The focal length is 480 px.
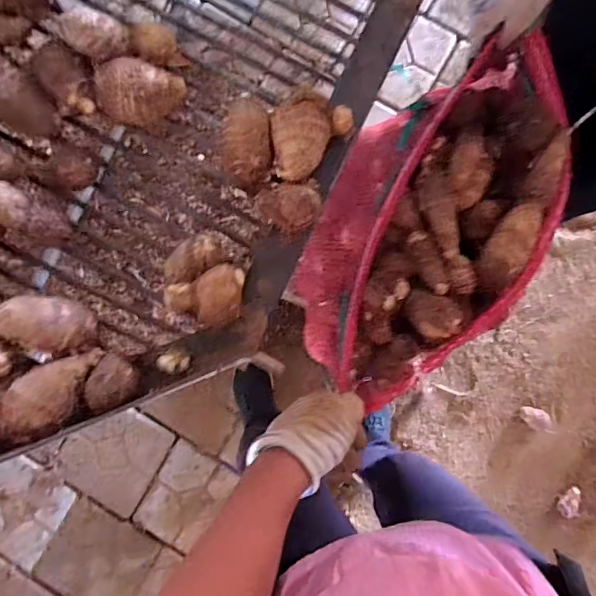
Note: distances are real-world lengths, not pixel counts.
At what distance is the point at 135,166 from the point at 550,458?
127.4 cm

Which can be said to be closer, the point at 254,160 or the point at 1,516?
the point at 254,160

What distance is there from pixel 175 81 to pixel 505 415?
1.182m

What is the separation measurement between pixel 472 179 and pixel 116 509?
1187mm

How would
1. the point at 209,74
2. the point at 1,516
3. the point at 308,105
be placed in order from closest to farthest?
the point at 308,105, the point at 209,74, the point at 1,516

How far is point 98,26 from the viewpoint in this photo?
14.41 inches

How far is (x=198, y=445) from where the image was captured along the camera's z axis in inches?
48.82

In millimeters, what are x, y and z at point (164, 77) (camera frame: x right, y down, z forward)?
(-105, -175, 376)

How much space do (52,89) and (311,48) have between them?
220mm

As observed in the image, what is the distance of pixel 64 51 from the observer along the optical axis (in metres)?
0.380

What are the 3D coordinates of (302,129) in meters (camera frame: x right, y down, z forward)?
(0.004, -0.132, 0.371)

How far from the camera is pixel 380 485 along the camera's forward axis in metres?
0.831

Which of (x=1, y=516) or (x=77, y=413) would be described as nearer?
(x=77, y=413)

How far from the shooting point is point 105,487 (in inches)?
48.52

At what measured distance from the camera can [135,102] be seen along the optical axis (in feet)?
1.230

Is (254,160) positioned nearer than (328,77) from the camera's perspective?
Yes

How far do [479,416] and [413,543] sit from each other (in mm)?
924

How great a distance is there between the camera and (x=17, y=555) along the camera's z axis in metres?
1.231

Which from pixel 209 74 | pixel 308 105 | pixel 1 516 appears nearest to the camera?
pixel 308 105

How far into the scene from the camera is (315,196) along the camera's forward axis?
1.251 ft

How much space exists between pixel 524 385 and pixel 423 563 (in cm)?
111.1

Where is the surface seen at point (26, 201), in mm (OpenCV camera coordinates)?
(-219, -78, 384)

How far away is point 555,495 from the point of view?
4.081 ft
